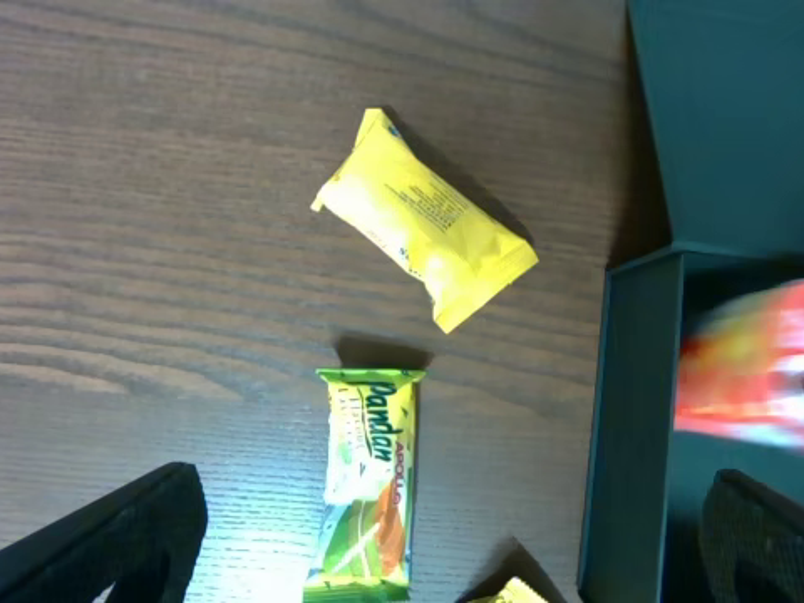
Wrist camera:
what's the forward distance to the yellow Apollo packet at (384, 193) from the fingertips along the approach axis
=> 20.0 cm or so.
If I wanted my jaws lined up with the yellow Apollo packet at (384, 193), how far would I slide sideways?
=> 3.3 cm left, approximately.
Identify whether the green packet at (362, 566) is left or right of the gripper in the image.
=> That's left.
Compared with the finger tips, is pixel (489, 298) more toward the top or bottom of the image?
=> Pixel (489, 298) is nearer the top of the image than the finger tips.
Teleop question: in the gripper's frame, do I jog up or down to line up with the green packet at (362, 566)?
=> Go down.
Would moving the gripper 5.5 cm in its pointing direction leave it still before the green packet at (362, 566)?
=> yes
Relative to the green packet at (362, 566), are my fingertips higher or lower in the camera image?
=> The fingertips are higher in the camera image.
